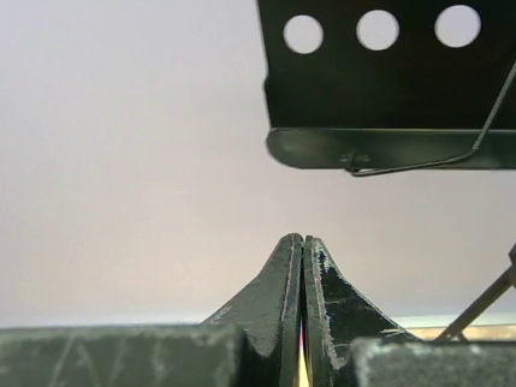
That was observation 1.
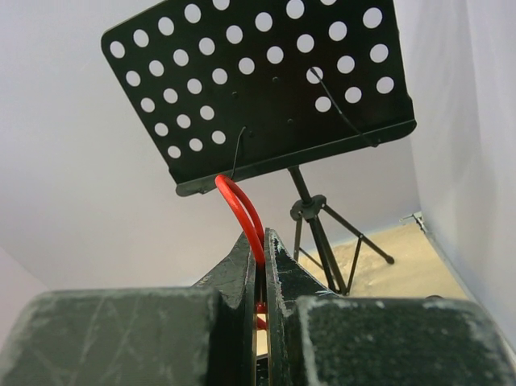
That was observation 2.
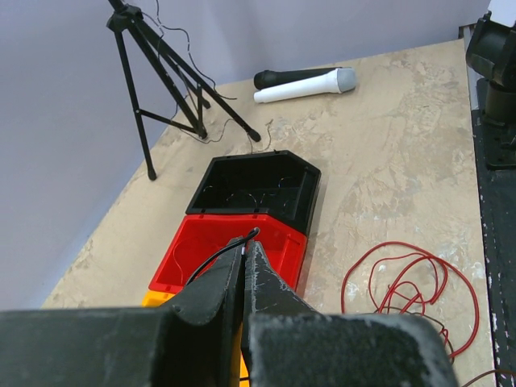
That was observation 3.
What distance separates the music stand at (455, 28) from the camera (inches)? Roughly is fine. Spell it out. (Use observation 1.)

ten inches

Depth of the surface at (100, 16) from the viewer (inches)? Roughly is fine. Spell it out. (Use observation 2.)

twenty-five inches

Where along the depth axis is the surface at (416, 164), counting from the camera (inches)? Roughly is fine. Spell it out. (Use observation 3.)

eighteen inches

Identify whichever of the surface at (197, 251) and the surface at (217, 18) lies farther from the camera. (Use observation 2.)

the surface at (197, 251)

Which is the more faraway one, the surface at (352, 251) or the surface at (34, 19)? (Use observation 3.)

the surface at (34, 19)

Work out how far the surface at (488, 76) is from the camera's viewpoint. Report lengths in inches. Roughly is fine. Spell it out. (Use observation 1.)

ten inches

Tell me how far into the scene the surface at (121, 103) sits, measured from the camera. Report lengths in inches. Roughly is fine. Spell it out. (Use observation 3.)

thirty-one inches

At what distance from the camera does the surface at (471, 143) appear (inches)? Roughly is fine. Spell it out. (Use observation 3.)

eighteen inches

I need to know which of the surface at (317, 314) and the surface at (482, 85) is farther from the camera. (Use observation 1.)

the surface at (482, 85)

